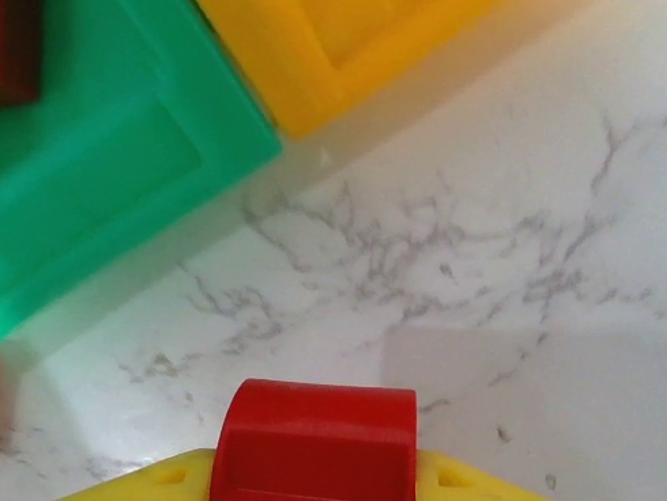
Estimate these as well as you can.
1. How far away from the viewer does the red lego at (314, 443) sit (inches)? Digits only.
3.0
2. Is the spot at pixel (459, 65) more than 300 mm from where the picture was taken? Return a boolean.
false
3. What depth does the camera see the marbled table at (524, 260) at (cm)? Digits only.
13.1
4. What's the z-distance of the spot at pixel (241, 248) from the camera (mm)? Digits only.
144
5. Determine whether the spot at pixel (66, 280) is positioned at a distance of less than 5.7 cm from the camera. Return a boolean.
false
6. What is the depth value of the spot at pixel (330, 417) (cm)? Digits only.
8.1
